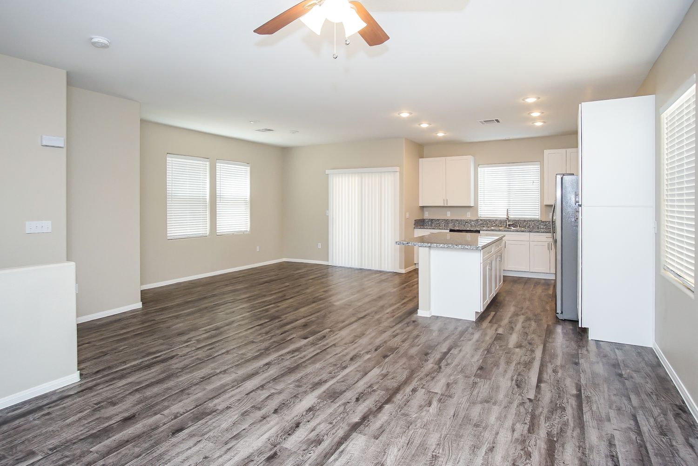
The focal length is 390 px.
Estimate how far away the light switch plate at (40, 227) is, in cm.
371.3
